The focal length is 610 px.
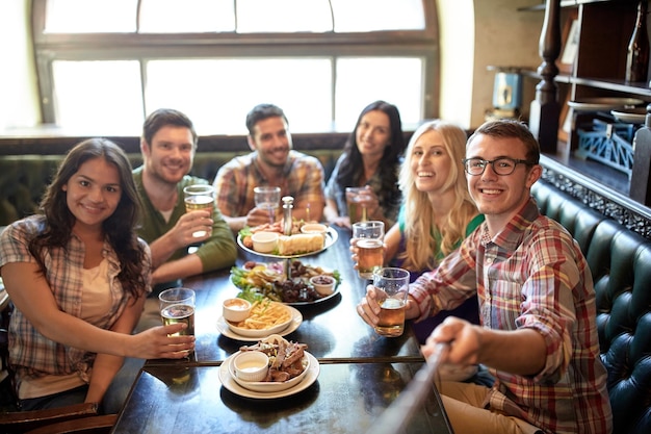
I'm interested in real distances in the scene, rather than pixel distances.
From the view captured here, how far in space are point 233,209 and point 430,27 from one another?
219cm

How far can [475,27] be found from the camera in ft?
13.1

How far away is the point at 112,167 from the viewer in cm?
210

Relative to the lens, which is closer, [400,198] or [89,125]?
[400,198]

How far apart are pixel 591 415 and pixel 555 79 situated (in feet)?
6.76

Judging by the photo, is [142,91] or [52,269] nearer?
[52,269]

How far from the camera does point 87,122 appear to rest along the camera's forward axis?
4613 millimetres

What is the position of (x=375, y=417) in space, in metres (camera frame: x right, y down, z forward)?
(0.12, 0.47, 1.45)

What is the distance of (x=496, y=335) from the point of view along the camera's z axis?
119 cm

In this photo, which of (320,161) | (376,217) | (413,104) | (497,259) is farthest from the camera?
(413,104)

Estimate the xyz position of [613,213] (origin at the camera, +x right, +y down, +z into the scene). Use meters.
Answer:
(1.06, -0.01, 2.27)

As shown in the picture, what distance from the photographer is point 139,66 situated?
14.7ft

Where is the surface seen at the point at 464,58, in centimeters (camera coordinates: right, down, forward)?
(95, -108, 419)

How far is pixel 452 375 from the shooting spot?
2.15 metres

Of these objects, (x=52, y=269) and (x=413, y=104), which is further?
(x=413, y=104)

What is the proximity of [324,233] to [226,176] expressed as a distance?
3.86ft

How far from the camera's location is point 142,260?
2.20 metres

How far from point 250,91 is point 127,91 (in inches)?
35.7

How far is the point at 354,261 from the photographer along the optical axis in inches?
102

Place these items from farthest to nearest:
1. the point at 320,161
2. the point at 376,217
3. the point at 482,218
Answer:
the point at 320,161
the point at 376,217
the point at 482,218

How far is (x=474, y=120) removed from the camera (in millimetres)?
4145

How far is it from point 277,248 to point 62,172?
30.3 inches

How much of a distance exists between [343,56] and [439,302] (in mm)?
2917
